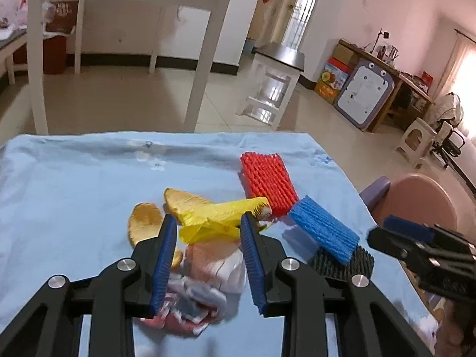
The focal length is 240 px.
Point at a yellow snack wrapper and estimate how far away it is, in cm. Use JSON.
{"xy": [208, 222], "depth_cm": 17.4}
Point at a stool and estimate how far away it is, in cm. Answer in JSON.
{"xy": [276, 68], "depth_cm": 128.6}
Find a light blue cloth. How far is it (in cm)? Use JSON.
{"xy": [68, 192], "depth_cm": 22.8}
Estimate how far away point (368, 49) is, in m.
2.402
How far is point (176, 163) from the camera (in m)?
0.309
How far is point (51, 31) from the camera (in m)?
1.232
